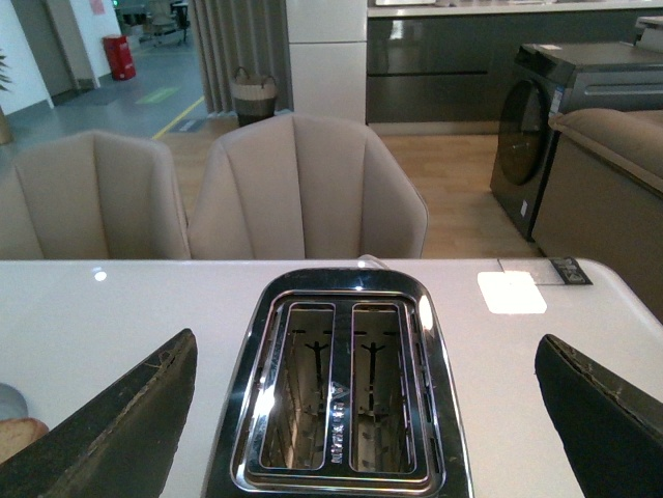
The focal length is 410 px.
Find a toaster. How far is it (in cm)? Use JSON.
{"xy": [342, 312], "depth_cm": 33.4}
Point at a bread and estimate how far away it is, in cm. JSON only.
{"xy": [16, 437], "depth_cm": 41.4}
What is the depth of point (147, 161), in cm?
81.1
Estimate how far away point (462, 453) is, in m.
0.227
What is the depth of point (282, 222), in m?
0.902
